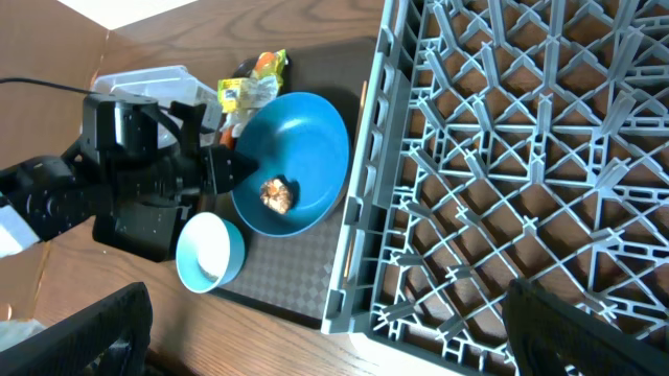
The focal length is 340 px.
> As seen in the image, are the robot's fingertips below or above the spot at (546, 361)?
above
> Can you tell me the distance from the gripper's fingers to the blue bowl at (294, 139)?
44 centimetres
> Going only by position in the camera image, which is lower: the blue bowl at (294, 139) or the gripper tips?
the gripper tips
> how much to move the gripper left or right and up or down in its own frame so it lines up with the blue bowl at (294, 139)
left 6 centimetres / down 8 centimetres
